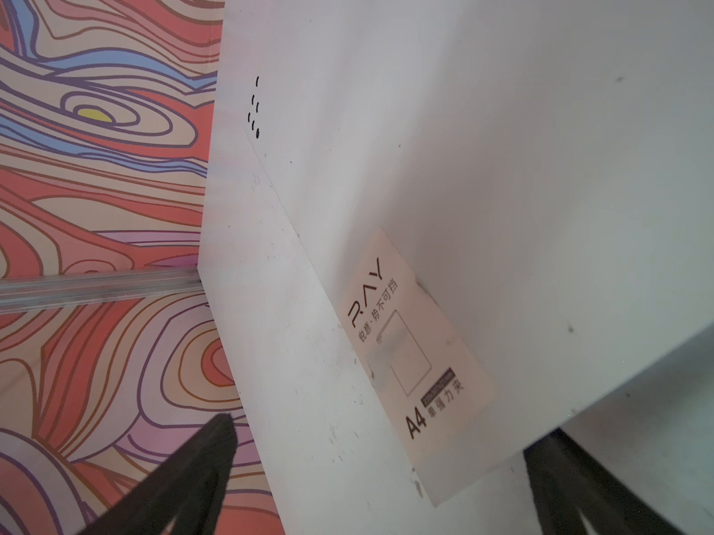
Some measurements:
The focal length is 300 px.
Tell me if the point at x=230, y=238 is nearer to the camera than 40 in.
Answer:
Yes.
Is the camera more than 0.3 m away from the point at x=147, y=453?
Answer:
Yes.
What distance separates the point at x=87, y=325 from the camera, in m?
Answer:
Roughly 0.500 m.
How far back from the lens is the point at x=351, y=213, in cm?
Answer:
Roughly 16.5 cm.
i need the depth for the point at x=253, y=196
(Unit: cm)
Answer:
Roughly 34.0 cm.
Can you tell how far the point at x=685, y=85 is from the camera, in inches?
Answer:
Roughly 2.3 in.
